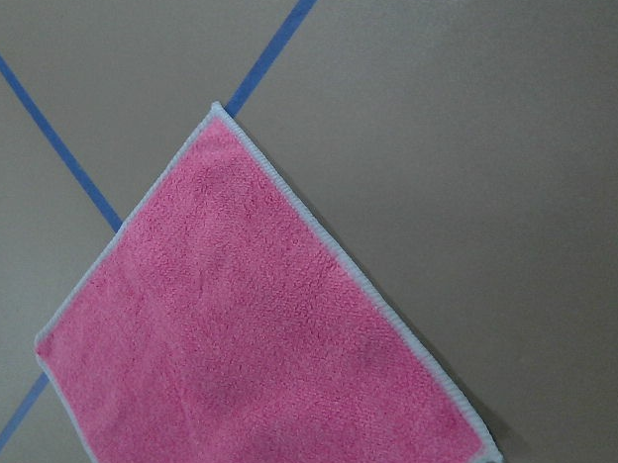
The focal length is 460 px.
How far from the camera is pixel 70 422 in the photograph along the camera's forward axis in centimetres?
33.9

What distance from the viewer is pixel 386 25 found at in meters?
0.231

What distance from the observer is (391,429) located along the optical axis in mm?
221

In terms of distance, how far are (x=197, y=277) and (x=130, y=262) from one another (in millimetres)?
59

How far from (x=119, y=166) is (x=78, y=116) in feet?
0.200

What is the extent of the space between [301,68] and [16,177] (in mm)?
272

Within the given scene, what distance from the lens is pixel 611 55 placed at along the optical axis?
7.34 inches

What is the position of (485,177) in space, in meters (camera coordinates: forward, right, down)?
(0.208, 0.081, -0.025)

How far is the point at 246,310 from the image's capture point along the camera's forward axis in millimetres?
264

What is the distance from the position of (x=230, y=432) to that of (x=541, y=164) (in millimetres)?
216

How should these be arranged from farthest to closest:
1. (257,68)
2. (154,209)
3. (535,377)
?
(154,209), (257,68), (535,377)

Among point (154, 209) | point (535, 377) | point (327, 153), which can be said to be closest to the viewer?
point (535, 377)

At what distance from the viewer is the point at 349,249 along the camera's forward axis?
0.239m

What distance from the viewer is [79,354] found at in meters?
0.335

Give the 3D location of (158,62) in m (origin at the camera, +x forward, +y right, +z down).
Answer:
(0.305, -0.100, -0.113)

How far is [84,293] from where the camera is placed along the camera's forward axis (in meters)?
0.334

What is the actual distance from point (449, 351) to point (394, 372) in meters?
0.028

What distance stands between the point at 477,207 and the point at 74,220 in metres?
0.285

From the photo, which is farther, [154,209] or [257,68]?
[154,209]

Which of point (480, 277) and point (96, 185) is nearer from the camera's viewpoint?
point (480, 277)

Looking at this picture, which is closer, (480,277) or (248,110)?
(480,277)

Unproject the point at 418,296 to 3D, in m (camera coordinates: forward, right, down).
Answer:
(0.221, 0.053, 0.031)

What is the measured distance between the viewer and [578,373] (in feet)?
0.622
